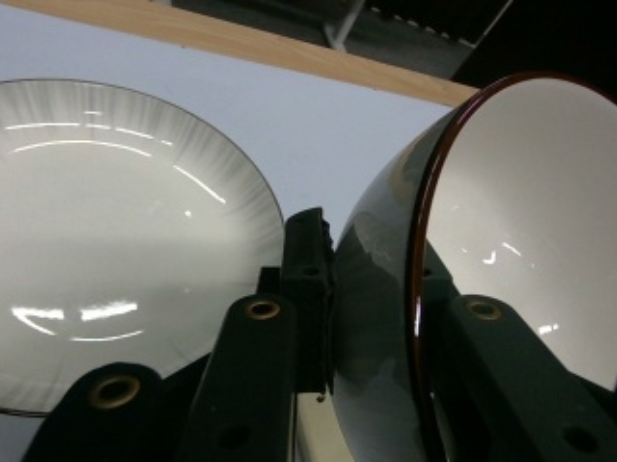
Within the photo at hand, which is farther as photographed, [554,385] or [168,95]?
[168,95]

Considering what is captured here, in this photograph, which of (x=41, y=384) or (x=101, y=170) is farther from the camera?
(x=101, y=170)

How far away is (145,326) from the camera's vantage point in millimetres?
193

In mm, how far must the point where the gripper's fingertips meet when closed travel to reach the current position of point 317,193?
197

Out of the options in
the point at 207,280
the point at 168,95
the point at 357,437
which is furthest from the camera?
the point at 168,95

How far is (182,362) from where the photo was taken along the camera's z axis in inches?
7.21

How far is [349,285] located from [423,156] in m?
0.03

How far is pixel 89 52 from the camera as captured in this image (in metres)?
0.29

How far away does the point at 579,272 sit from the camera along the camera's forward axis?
174 mm

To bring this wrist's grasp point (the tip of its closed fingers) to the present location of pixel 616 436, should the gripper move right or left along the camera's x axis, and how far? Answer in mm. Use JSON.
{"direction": "right", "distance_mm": 26}

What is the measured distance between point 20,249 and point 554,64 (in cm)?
150.9

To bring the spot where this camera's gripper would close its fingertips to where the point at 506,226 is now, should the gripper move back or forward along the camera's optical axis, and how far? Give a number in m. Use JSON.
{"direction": "forward", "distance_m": 0.062}

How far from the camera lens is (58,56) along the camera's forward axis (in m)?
0.28

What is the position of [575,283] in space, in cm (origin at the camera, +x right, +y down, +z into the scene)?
(11.2, 2.2, 17.4)

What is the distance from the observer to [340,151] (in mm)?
351

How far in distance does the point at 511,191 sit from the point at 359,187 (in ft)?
0.55

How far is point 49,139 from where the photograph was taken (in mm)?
225

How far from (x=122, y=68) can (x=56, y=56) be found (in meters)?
0.04

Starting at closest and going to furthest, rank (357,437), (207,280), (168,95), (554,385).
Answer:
(554,385)
(357,437)
(207,280)
(168,95)

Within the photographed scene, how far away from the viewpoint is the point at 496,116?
0.447 feet

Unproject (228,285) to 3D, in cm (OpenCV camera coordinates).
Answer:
(-4.2, 2.9, 22.0)

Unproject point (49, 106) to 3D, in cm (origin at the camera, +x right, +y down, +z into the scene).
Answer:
(-14.1, -6.7, 22.5)

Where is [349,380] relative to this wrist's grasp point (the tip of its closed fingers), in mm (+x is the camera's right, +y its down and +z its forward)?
(-1, 23, -27)

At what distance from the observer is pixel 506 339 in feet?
0.21

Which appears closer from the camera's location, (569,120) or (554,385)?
(554,385)

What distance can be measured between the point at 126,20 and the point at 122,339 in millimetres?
301

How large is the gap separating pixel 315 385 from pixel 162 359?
0.406 feet
